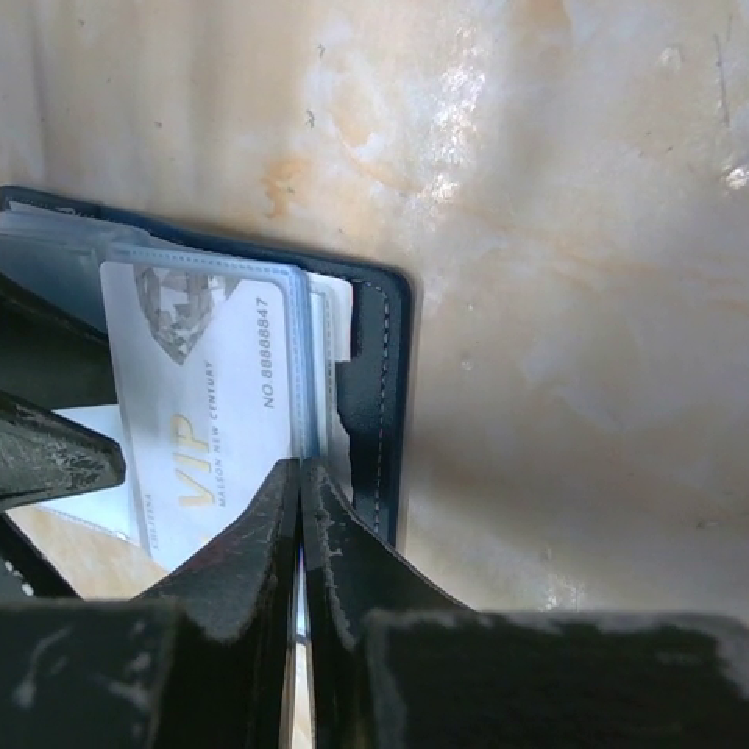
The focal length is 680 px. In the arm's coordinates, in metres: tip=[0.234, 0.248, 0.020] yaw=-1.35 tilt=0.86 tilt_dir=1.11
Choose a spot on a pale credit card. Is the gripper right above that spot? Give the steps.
Pale credit card: pixel (197, 339)
Where the gripper would land: (327, 458)
Error right in the image ≈ -0.028 m
Error up in the image ≈ 0.026 m
Image right, in the arm's axes = (cos(yaw), sin(yaw)) = (cos(-1.35), sin(-1.35)) = (0.219, -0.976)
Image up, in the arm's axes = (-sin(yaw), cos(yaw)) = (0.976, 0.219)
Move = error right × image right + error up × image up = -0.028 × (0.219, -0.976) + 0.026 × (0.976, 0.219) = (0.019, 0.033) m
New position = tip + move = (0.234, 0.248) + (0.019, 0.033) = (0.253, 0.281) m
Length of the move = √(0.019² + 0.033²) = 0.038 m
Lined up (within 0.02 m)? 0.038 ≥ 0.02, so no
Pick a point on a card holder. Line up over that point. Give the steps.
Card holder: pixel (372, 375)
Where the gripper would land: (327, 458)
Error right in the image ≈ 0.014 m
Error up in the image ≈ 0.025 m
Image right, in the arm's axes = (cos(yaw), sin(yaw)) = (cos(-1.35), sin(-1.35)) = (0.219, -0.976)
Image up, in the arm's axes = (-sin(yaw), cos(yaw)) = (0.976, 0.219)
Move = error right × image right + error up × image up = 0.014 × (0.219, -0.976) + 0.025 × (0.976, 0.219) = (0.027, -0.008) m
New position = tip + move = (0.234, 0.248) + (0.027, -0.008) = (0.261, 0.240) m
Length of the move = √(0.027² + (-0.008)²) = 0.028 m
Already lined up (within 0.02 m)? 0.028 ≥ 0.02, so no
